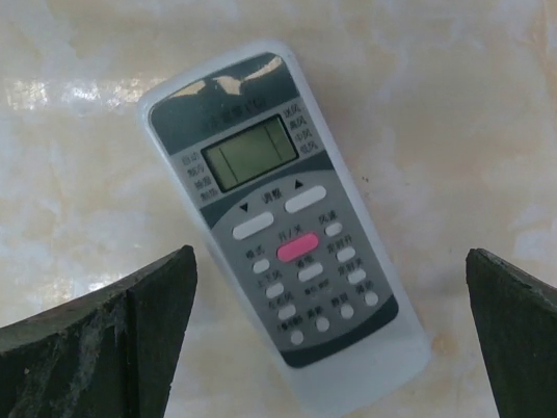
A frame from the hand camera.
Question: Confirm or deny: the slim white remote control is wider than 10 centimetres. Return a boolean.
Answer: False

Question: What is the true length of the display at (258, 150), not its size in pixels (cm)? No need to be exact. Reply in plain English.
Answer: The actual length of the display at (258, 150) is close to 3 centimetres.

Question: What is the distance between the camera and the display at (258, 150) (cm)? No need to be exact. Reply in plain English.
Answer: The display at (258, 150) has a depth from the camera of 14 centimetres.

